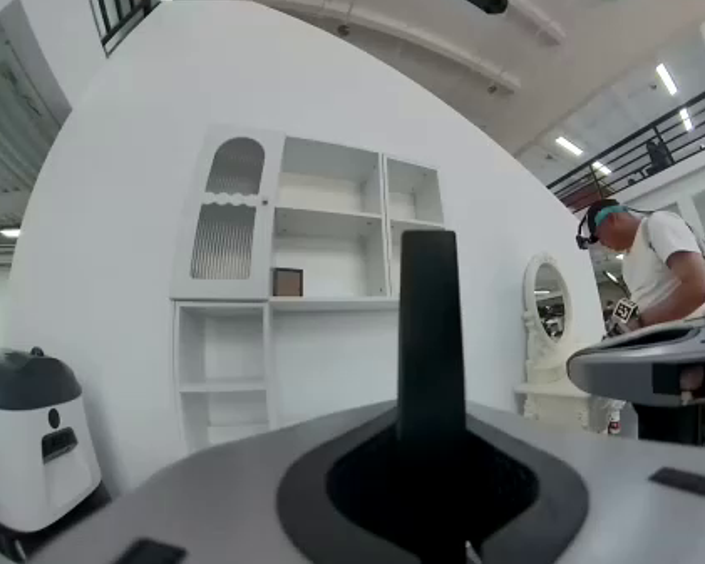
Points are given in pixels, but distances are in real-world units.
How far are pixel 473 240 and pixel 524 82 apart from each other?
460.4 cm

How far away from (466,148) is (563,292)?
1299mm

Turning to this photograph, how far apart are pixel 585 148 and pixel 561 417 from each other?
5.397m

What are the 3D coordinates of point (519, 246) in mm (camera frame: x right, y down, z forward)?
(1112, -244, 1443)

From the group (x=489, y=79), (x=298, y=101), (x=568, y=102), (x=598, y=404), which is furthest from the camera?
(x=489, y=79)

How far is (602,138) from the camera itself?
2.898 meters

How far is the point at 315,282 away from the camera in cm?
106.0

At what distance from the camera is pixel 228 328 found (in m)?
0.949

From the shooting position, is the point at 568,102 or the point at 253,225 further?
the point at 568,102

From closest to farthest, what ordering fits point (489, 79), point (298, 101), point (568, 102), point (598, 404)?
1. point (598, 404)
2. point (298, 101)
3. point (568, 102)
4. point (489, 79)

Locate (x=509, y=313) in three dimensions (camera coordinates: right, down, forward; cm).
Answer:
(91.3, 19.4, 128.5)

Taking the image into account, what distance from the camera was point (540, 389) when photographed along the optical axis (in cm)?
102.1

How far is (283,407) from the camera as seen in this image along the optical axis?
0.942m

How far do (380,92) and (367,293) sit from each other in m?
1.347

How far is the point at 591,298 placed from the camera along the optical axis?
158.6 centimetres

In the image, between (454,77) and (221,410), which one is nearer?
(221,410)

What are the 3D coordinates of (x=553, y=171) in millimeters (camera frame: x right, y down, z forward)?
(4094, -2409, 3961)

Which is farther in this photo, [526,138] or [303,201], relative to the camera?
[526,138]

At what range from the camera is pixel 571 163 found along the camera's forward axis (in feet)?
11.707

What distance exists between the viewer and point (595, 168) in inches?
114.38

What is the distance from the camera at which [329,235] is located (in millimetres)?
1081

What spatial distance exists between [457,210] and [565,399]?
3.897 feet

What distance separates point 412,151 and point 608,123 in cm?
489.5
